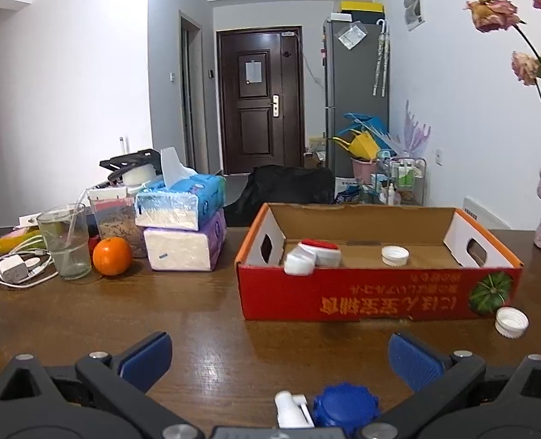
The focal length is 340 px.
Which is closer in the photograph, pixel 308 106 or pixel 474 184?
pixel 474 184

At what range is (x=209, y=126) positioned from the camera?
4.254m

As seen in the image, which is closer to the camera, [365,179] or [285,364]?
[285,364]

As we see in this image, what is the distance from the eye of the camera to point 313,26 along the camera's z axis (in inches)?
161.80

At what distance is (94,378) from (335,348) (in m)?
0.285

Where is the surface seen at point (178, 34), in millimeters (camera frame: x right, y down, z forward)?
(-951, -1924, 3067)

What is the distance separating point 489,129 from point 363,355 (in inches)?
51.72

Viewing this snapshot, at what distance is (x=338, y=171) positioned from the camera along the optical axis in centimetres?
307.1

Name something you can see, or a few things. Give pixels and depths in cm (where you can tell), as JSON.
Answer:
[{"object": "loose white cap", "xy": [512, 322], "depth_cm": 30.0}, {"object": "red cap", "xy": [315, 254]}, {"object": "small white nozzle", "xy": [290, 409], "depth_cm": 22.3}, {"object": "red cardboard box", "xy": [375, 300], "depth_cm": 34.4}, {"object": "glass", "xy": [64, 240]}, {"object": "blue cap", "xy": [345, 405], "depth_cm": 22.8}]

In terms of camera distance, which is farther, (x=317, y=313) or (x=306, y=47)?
(x=306, y=47)

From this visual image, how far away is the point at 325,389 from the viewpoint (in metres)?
0.246

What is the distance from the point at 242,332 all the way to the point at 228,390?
0.086 m

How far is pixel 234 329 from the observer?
1.178ft

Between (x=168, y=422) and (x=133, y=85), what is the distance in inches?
114.10

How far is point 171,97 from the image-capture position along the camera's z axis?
3.057 m

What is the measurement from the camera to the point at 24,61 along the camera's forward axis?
2409 mm

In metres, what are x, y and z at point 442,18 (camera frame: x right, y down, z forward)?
(0.928, -1.140, 1.479)

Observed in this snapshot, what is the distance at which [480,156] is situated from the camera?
1.293 m
